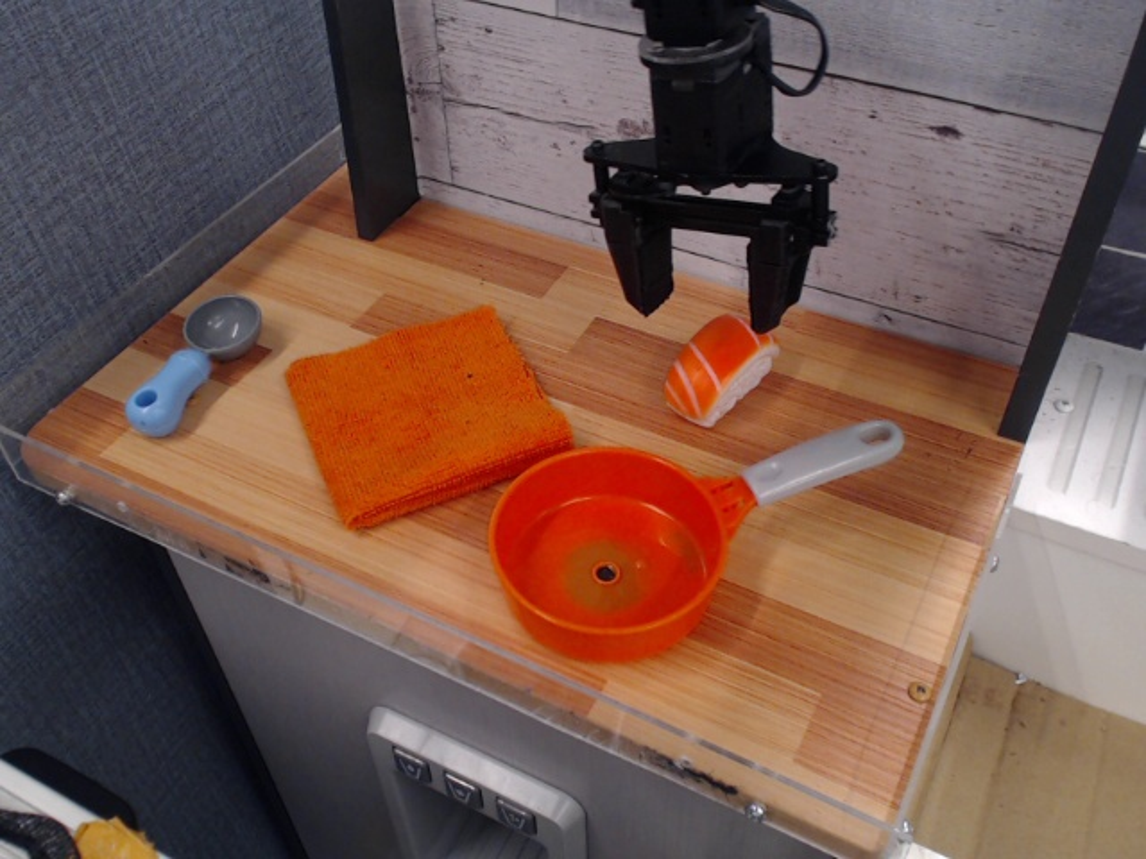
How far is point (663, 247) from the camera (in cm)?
45.3
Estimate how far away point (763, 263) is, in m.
0.40
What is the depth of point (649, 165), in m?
0.41
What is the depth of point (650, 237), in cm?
44.8
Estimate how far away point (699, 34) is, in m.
0.37
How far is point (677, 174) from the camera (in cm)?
40.2
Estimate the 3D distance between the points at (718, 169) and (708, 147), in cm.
0.9
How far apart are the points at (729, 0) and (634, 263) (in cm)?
10.9
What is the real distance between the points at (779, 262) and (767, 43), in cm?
8.1
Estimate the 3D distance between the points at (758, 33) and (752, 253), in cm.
7.8
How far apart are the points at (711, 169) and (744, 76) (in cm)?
3.4
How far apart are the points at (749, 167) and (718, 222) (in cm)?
2.6
